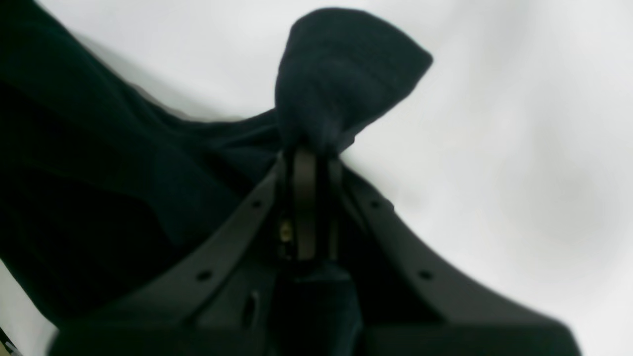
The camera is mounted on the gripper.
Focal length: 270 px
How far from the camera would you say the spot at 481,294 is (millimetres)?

Around 53 mm.

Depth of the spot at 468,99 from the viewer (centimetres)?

21.5 cm from the camera.

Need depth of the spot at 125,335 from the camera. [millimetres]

Estimated at 39 mm.

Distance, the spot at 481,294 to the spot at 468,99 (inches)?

I'd say 8.0 in.

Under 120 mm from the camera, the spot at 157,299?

Yes

